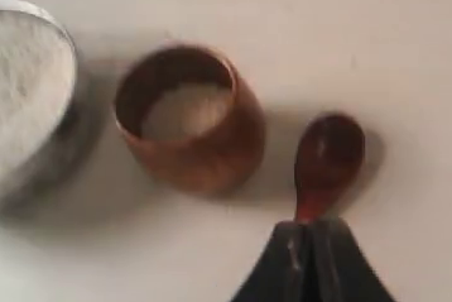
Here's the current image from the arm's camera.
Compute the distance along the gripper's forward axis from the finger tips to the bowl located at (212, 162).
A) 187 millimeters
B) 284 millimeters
A
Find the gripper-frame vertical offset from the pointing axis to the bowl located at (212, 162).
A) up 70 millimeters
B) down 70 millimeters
B
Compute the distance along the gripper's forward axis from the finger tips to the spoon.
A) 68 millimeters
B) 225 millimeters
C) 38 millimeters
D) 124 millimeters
B
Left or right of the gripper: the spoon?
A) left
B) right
B
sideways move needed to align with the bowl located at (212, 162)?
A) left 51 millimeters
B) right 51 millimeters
A
